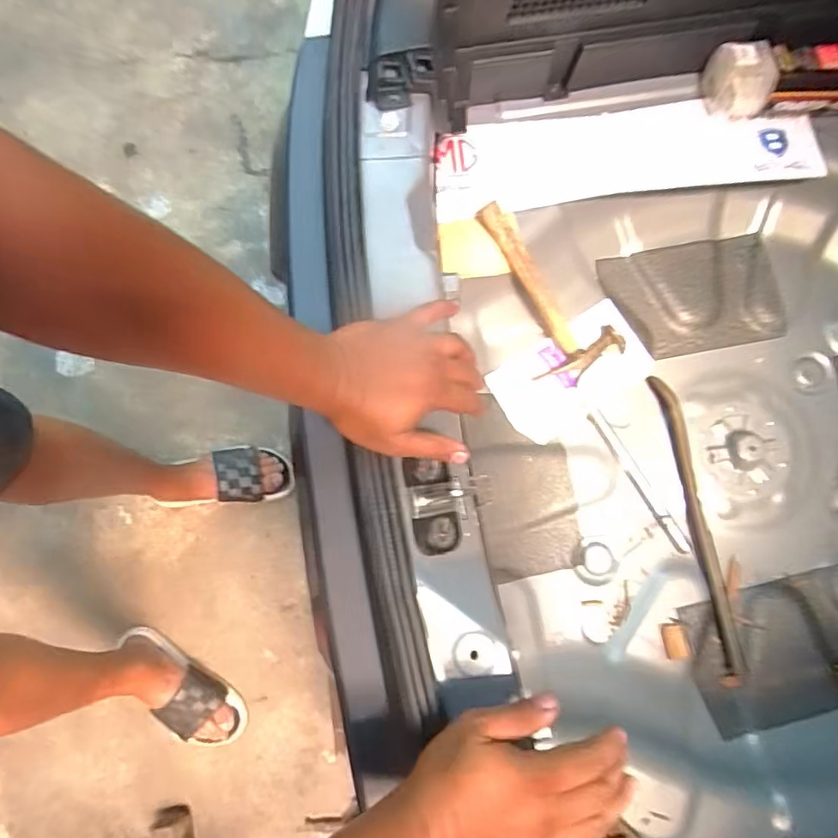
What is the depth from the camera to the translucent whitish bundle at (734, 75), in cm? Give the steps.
Edges: (699, 80), (779, 80)
Physical span parallel to the image plane ≈ 9.6 cm
Span in pixels = 779 − 699 = 80 px
Focal length ≈ 540 px
Distance = focal length × physical span / span in pixels = 540 × 9.6 / 80 = 64.8 cm
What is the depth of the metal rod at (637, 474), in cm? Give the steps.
Edges: (590, 410), (690, 554)
Physical span parallel to the image plane ≈ 22.4 cm
Span in pixels = √((690 − 590)² + (554 − 410)²) = 175 px
Distance = focal length × physical span / span in pixels = 540 × 22.4 / 175 = 69.1 cm
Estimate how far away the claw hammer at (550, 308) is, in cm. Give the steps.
Edges: (485, 205), (623, 352)
Physical span parallel to the image plane ≈ 25.3 cm
Span in pixels = √((623 − 485)² + (352 − 205)²) = 202 px
Distance = focal length × physical span / span in pixels = 540 × 25.3 / 202 = 67.6 cm
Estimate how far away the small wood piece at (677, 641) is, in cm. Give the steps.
Edges: (671, 622), (680, 661)
Physical span parallel to the image plane ≈ 4.8 cm
Span in pixels = √((680 − 671)² + (661 − 622)²) = 40 px
Distance = focal length × physical span / span in pixels = 540 × 4.8 / 40 = 64.8 cm
